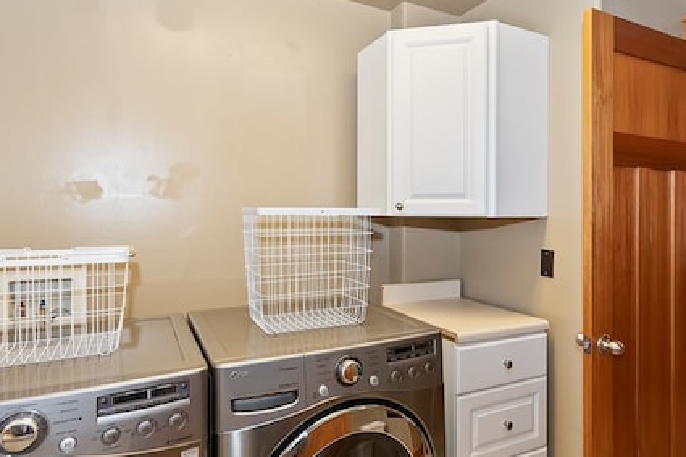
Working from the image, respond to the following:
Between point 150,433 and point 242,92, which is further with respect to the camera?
point 242,92

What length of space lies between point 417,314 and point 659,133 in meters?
1.23

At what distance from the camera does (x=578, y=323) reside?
1703 mm

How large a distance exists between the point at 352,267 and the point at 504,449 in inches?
39.6

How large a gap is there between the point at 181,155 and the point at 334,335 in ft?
3.35

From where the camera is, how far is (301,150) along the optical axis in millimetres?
2217

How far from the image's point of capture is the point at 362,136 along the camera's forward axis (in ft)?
6.88

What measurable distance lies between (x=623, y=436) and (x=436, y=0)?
207cm

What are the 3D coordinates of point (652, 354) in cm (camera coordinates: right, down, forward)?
(118, 48, 165)

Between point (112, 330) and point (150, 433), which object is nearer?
point (150, 433)

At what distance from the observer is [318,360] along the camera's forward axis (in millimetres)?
1420

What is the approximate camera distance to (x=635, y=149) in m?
1.55

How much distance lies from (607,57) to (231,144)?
5.11 feet

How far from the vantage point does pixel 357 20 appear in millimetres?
2284

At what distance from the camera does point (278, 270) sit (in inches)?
84.3

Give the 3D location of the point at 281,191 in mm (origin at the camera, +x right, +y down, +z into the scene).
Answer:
(-275, -181, 2191)

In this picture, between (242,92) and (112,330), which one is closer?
(112,330)

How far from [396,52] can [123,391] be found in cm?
146

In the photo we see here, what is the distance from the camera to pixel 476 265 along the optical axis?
2307mm

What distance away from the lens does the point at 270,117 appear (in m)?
2.15

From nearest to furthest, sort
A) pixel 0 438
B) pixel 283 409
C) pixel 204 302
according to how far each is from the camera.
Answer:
1. pixel 0 438
2. pixel 283 409
3. pixel 204 302

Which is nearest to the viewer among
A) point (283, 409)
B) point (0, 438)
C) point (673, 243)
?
point (0, 438)

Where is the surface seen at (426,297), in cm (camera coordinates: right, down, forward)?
(44, 35, 236)
